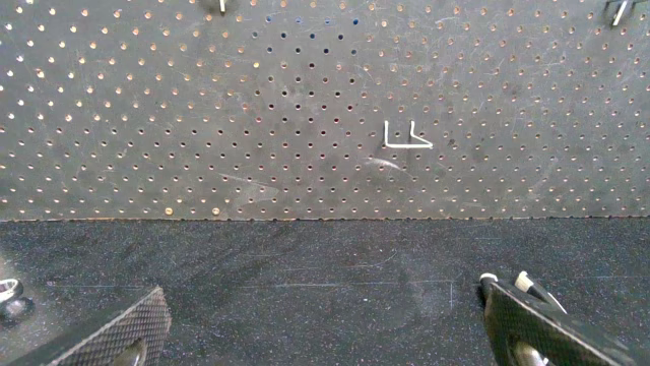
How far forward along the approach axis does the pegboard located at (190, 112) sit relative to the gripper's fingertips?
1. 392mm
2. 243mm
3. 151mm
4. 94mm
2
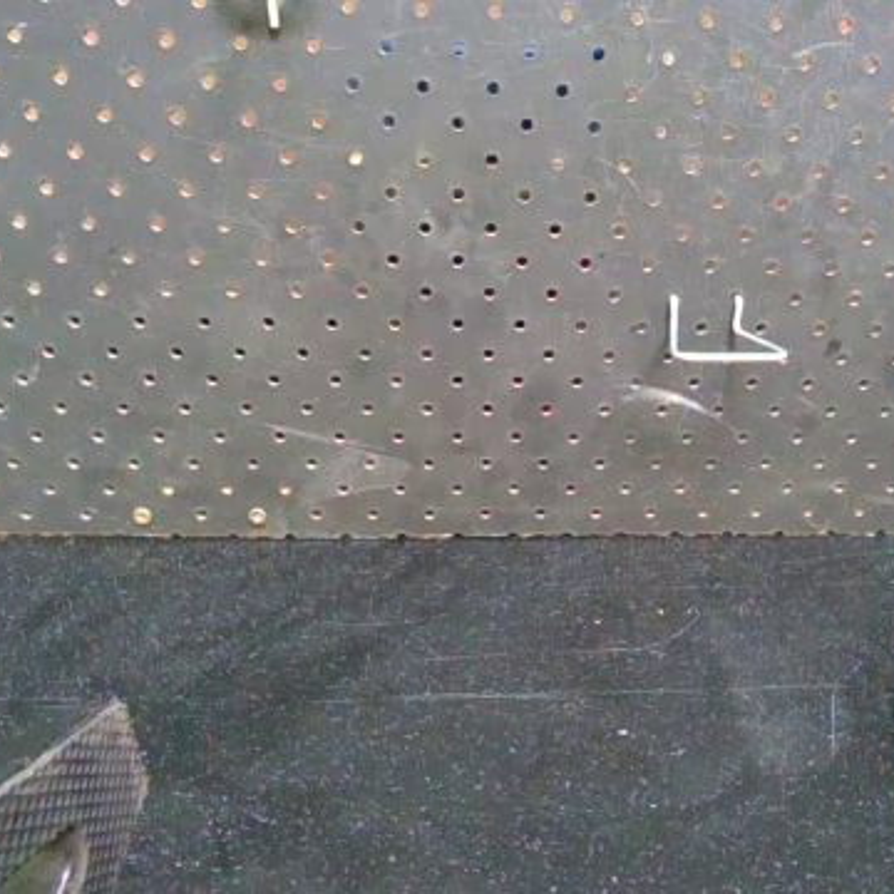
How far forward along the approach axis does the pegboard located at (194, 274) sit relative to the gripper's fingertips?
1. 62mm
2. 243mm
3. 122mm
2
